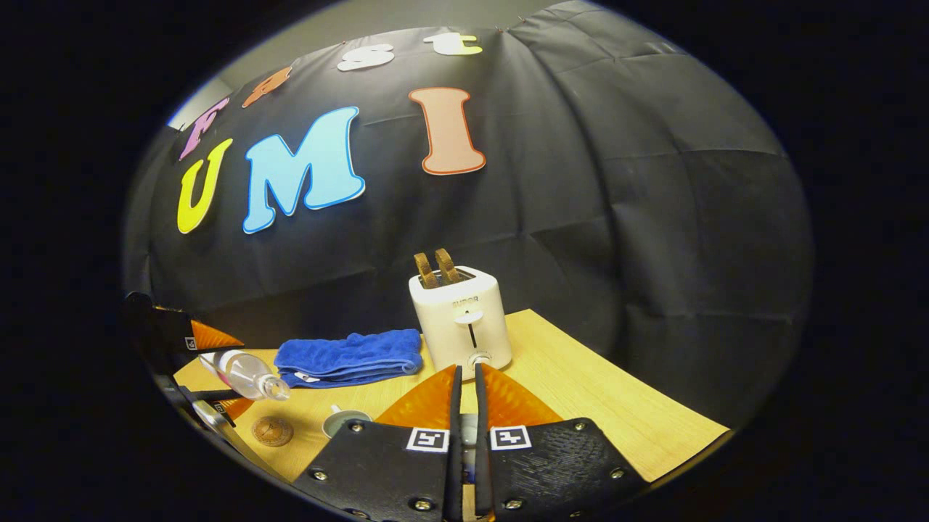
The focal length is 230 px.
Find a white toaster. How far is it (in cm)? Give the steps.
Location: (459, 309)
Edge pixels: (422, 331), (503, 313)
Size in the image = √((503 − 422)² + (331 − 313)²) = 83 px
True size ≈ 11.5 cm
Depth = focal length × true size ÷ size in the image = 230 × 11.5 ÷ 83 = 31.9 cm
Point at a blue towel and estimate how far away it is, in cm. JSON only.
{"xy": [363, 359], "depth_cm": 36.1}
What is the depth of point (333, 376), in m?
0.322
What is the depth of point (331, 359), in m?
0.364
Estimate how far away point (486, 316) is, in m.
0.303
